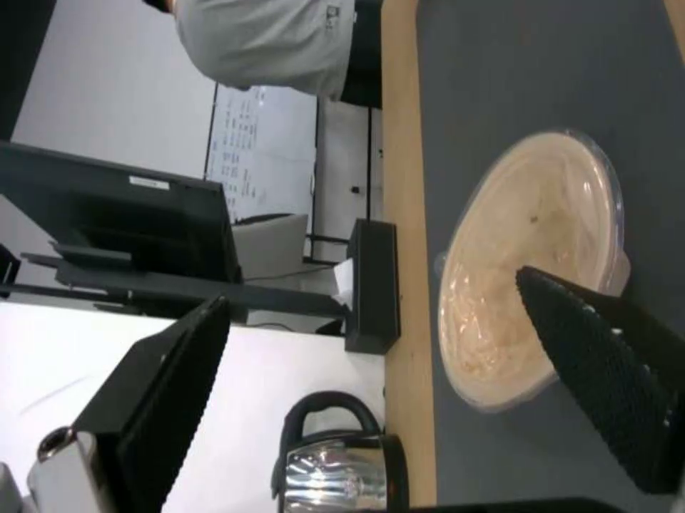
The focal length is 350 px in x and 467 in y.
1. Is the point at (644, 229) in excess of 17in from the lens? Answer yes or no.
No.
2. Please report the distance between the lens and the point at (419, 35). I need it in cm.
About 76.6cm.
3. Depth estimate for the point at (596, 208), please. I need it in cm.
About 21.1cm.
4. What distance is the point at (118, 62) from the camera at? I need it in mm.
About 3243mm.
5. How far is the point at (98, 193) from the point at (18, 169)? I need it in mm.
About 158mm.
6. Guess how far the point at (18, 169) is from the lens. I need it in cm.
About 74.5cm.
